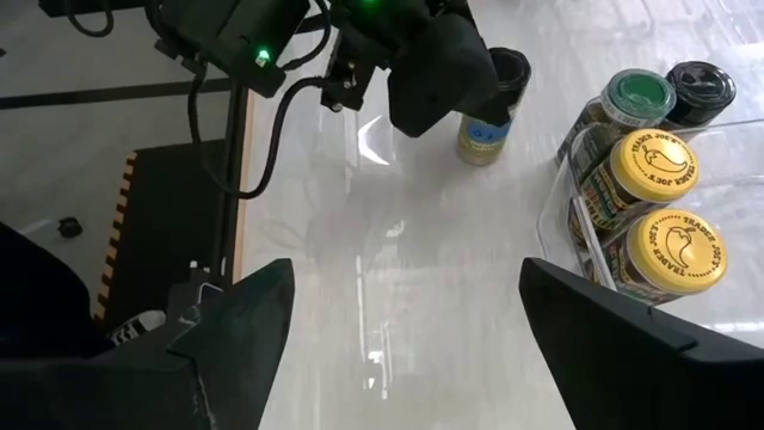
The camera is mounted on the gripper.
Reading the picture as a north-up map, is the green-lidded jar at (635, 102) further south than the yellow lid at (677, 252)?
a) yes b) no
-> b) no
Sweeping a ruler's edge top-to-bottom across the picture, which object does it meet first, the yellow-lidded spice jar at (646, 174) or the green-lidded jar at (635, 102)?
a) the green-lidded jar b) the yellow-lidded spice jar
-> a) the green-lidded jar
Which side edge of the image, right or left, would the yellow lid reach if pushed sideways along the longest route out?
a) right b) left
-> b) left
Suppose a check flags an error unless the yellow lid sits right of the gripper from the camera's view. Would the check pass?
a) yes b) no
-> a) yes
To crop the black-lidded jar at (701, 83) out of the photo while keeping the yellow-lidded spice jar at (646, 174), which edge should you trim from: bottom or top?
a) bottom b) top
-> b) top
